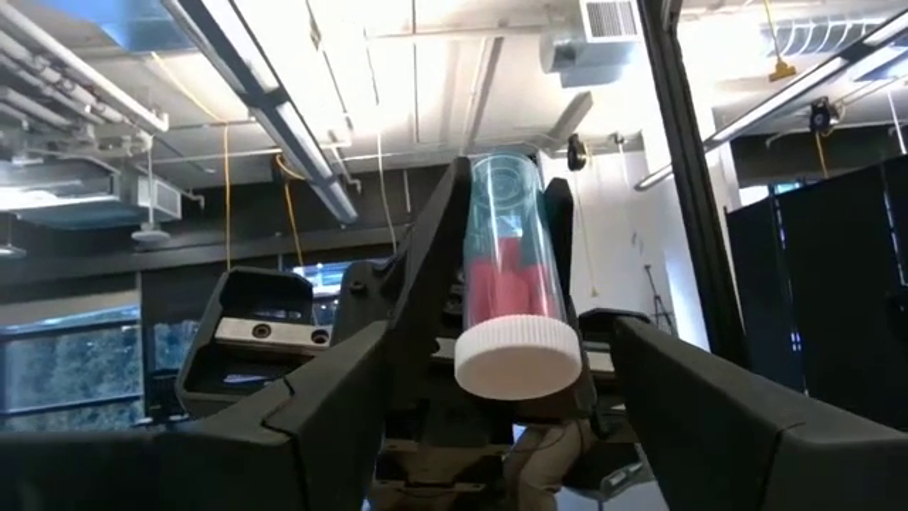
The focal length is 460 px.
Your fingertips get to the red-pill bottle at (514, 290) if you move the hand 0.2 centimetres to the right, 1.5 centimetres up and 0.4 centimetres back.
